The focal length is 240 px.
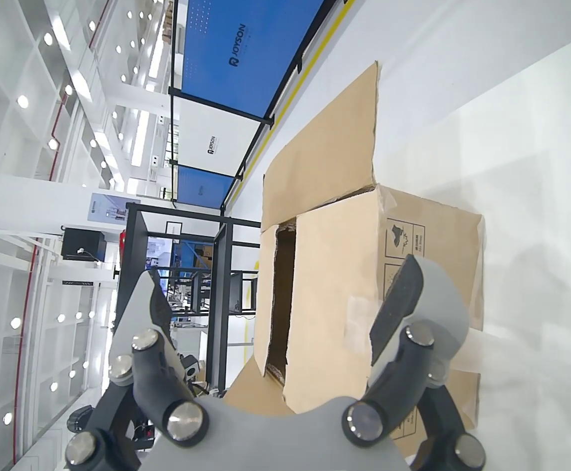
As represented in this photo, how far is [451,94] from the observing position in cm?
91.6

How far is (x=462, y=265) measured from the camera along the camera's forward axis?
0.239m

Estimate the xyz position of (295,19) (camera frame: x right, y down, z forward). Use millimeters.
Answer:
(77, -1783, 1915)

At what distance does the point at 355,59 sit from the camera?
1.549 metres

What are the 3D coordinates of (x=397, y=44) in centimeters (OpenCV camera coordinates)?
(58.8, -100.9, 120.9)

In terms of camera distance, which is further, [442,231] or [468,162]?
[468,162]

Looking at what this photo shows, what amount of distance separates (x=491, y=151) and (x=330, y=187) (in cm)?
19.1

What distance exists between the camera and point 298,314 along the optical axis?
0.296m

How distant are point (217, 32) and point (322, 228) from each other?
2.463 meters

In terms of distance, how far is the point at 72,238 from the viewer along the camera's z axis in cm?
260.1

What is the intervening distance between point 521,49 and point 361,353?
1.105m

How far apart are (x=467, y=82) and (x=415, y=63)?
0.343 m

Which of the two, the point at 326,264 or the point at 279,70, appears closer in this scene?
the point at 326,264

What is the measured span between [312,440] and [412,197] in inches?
7.92

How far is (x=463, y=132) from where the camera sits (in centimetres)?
29.1

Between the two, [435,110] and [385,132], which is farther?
[385,132]

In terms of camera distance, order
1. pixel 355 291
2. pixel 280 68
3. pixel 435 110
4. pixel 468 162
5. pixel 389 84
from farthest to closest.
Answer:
pixel 280 68
pixel 389 84
pixel 435 110
pixel 468 162
pixel 355 291

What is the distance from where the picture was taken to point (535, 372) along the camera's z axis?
0.199m

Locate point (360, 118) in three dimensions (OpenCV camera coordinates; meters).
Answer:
(0.069, -0.108, 0.219)

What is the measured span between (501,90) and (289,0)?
2259mm

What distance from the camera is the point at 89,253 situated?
8.629 feet

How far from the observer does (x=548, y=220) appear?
204mm

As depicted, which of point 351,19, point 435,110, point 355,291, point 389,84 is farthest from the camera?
point 351,19
